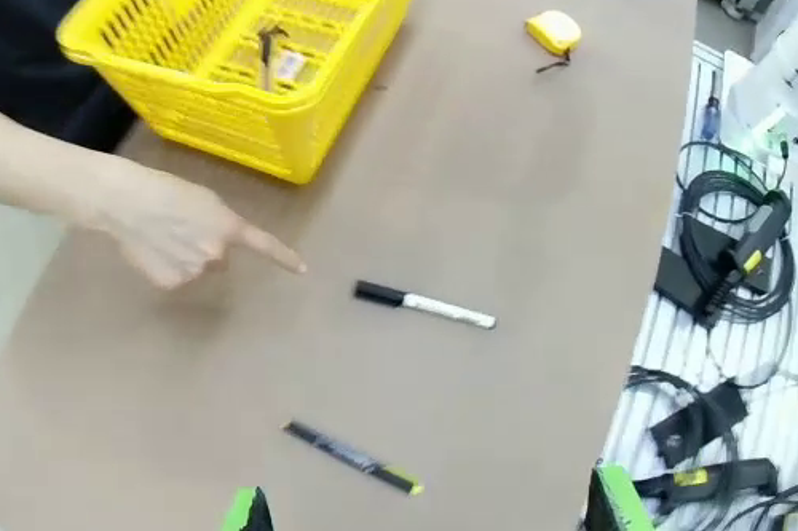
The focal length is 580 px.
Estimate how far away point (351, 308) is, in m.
0.543
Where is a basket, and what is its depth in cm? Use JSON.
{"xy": [166, 24], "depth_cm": 52.1}
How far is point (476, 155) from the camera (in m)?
0.599
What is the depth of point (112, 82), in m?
0.445
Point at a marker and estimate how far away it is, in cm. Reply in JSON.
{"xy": [348, 455], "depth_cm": 49.7}
